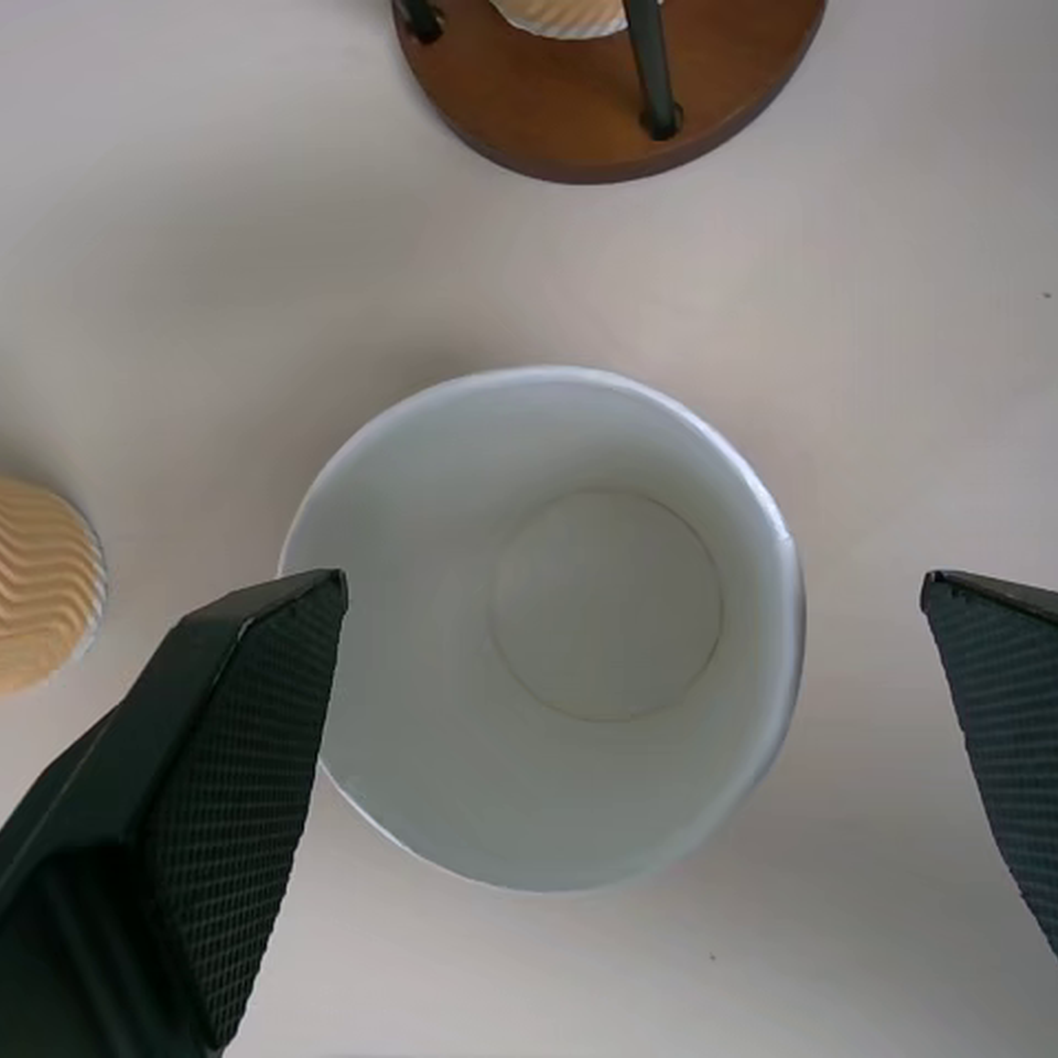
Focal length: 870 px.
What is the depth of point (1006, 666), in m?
0.086
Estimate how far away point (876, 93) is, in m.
0.203
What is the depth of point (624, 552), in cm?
21.2
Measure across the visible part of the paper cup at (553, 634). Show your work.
Real size ≈ 7.8 cm
Edge pixels: (497, 372), (608, 883)
Size in pixels = √((608 − 497)² + (883 − 372)²) = 523 px
